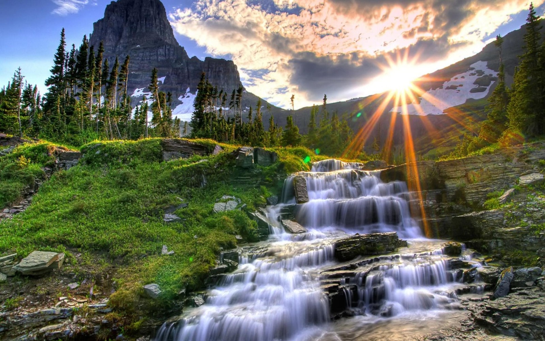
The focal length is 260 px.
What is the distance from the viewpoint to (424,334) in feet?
25.3

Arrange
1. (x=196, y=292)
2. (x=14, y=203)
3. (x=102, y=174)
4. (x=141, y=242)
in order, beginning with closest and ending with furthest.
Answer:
(x=196, y=292), (x=141, y=242), (x=14, y=203), (x=102, y=174)

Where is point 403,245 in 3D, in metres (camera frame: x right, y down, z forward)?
(6.47, 3.70, 13.03)

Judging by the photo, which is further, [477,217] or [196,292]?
[477,217]

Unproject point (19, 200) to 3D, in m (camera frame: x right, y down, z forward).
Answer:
(-15.45, 1.84, 16.06)

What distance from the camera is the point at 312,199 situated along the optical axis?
63.5ft

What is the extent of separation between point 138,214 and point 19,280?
5868 mm

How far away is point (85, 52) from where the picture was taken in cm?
4456

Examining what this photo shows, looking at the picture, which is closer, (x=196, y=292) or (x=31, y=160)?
(x=196, y=292)

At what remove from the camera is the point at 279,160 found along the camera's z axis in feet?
76.4

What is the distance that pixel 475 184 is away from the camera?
53.1ft

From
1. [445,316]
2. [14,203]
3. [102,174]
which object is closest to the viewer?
[445,316]

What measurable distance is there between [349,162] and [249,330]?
22952 mm

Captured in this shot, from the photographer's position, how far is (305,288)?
9844 millimetres

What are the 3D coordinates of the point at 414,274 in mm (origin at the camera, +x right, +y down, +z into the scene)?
(5551, 4062, 10266)

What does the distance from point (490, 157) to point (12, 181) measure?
31.6 m

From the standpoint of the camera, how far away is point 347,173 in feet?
71.0

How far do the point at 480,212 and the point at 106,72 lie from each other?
56.7 metres

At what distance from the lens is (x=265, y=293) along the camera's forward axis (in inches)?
396

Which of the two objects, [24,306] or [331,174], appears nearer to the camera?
[24,306]

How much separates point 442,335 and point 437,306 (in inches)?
69.7

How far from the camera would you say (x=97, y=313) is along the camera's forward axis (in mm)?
8734

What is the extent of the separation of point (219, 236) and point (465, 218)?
42.4 feet
